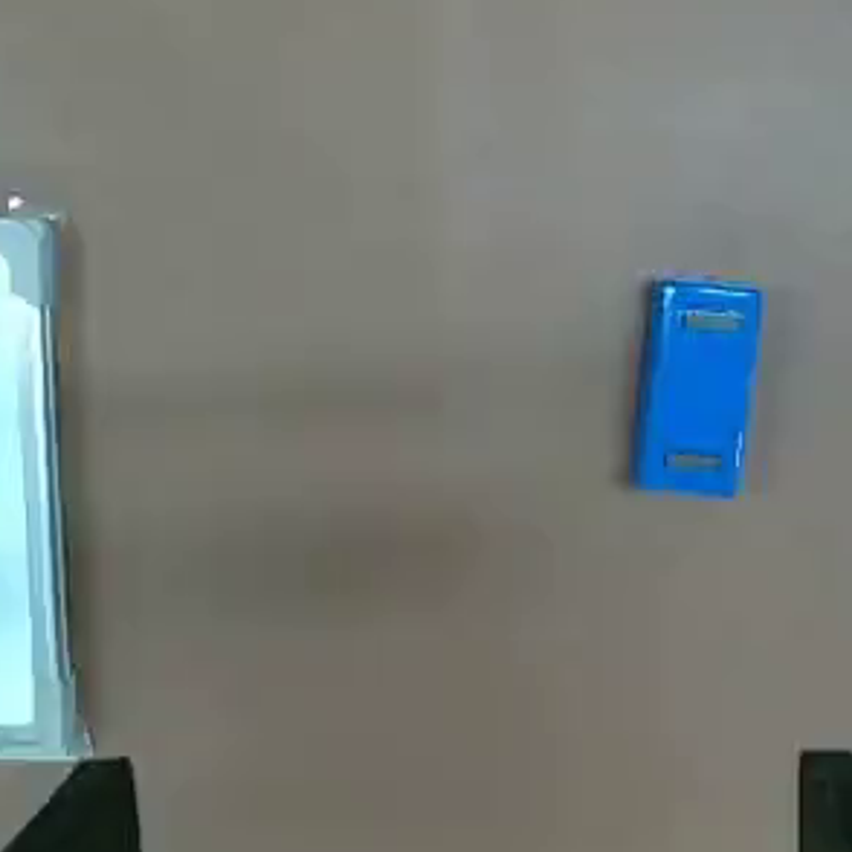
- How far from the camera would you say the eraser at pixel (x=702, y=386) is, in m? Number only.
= 0.567
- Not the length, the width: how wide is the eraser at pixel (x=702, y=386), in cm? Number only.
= 6.0
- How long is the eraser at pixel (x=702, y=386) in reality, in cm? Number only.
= 10.8
